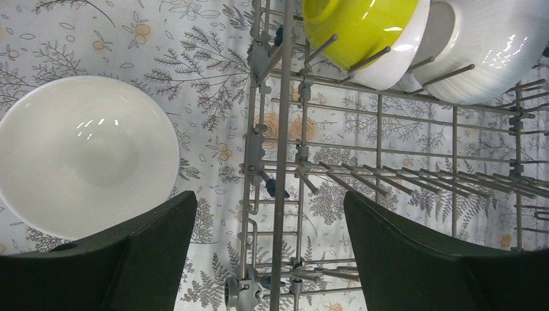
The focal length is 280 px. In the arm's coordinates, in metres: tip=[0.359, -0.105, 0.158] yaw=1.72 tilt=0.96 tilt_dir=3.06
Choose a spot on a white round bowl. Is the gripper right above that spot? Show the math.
White round bowl: pixel (380, 76)
Where the gripper would land: (230, 183)
Offset right in the image ≈ 0.118 m
Offset up in the image ≈ 0.096 m
Image right, in the arm's axes = (cos(yaw), sin(yaw)) = (cos(1.72), sin(1.72)) = (-0.149, 0.989)
Image up, in the arm's axes = (-sin(yaw), cos(yaw)) = (-0.989, -0.149)
Move = offset right × image right + offset up × image up = 0.118 × (-0.149, 0.989) + 0.096 × (-0.989, -0.149) = (-0.113, 0.102) m
Goal = tip + move = (0.359, -0.105) + (-0.113, 0.102) = (0.246, -0.003) m
Distance to move = √((-0.113)² + 0.102²) = 0.152 m
Lined up (within 0.02 m)? 0.152 ≥ 0.02, so no
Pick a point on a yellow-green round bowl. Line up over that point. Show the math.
Yellow-green round bowl: pixel (366, 22)
Where the gripper would land: (230, 183)
Offset right in the image ≈ 0.080 m
Offset up in the image ≈ 0.120 m
Image right, in the arm's axes = (cos(yaw), sin(yaw)) = (cos(1.72), sin(1.72)) = (-0.149, 0.989)
Image up, in the arm's axes = (-sin(yaw), cos(yaw)) = (-0.989, -0.149)
Move = offset right × image right + offset up × image up = 0.080 × (-0.149, 0.989) + 0.120 × (-0.989, -0.149) = (-0.131, 0.061) m
Goal = tip + move = (0.359, -0.105) + (-0.131, 0.061) = (0.228, -0.044) m
Distance to move = √((-0.131)² + 0.061²) = 0.145 m
Lined up to begin with (within 0.02 m)? 0.145 ≥ 0.02, so no
